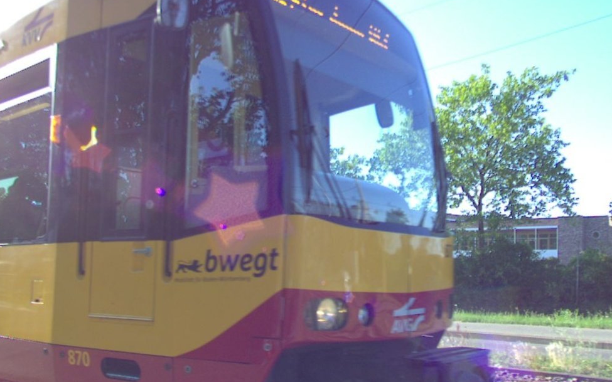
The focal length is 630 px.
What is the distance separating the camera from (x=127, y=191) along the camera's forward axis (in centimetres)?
404

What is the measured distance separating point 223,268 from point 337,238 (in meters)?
0.64

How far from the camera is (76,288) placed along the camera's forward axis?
3885mm

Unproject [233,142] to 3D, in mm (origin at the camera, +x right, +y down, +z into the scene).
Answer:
(-389, -251, 3373)

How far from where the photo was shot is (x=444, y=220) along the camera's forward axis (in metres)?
4.65

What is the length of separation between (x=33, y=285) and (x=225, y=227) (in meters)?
1.67

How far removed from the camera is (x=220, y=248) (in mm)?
3407

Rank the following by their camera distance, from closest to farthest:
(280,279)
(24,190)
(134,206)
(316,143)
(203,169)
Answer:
1. (280,279)
2. (316,143)
3. (203,169)
4. (134,206)
5. (24,190)

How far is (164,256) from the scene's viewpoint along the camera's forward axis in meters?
3.55

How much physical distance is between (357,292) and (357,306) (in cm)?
9

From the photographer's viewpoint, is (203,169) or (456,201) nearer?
(203,169)

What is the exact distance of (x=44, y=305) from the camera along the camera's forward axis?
4036mm

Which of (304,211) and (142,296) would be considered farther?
(142,296)

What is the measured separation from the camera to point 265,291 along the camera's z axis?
128 inches

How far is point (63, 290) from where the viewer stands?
3945mm

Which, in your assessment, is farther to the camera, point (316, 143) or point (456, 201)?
point (456, 201)

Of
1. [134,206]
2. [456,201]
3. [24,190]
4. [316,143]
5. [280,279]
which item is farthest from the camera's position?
[24,190]

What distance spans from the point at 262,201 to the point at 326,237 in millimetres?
402

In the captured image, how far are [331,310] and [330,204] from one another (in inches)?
23.3

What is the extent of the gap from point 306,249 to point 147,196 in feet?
3.36

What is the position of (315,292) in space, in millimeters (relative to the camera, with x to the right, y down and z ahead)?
(46, 514, 3224)

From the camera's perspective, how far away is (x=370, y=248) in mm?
3481

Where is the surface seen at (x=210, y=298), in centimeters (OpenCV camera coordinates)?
(-52, 57, 336)
